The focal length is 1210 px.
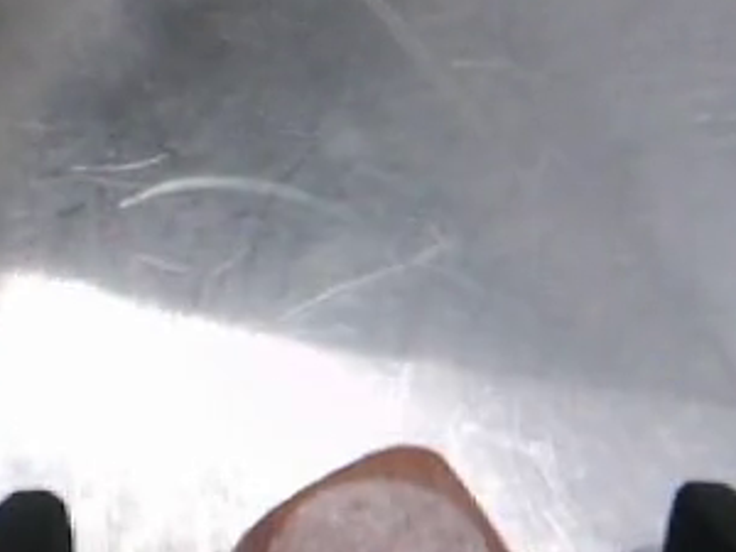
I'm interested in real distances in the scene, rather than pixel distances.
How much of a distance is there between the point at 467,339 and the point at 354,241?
0.070 feet

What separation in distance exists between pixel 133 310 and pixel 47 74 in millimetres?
38

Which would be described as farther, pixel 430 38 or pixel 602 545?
pixel 430 38

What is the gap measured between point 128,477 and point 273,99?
0.194ft

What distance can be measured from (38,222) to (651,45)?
9.2cm

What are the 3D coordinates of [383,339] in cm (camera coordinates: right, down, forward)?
(0.2, 0.9, 16.6)

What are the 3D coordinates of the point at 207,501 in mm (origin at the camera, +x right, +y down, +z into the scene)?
(-21, 30, 157)

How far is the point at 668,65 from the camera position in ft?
0.582

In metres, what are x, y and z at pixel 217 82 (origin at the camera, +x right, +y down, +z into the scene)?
(-0.023, -0.029, 0.180)

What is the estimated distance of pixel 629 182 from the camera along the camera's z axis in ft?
0.562

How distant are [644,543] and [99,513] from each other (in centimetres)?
7.0

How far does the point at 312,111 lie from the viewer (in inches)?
7.02

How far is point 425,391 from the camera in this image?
0.161 meters

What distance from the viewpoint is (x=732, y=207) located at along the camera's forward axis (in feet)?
0.555

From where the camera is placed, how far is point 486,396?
161 millimetres

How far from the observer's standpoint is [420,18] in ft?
0.598

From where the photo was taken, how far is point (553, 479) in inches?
6.18

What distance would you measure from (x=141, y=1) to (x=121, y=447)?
0.068m

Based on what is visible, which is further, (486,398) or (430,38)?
(430,38)

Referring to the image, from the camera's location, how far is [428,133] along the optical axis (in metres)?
0.176
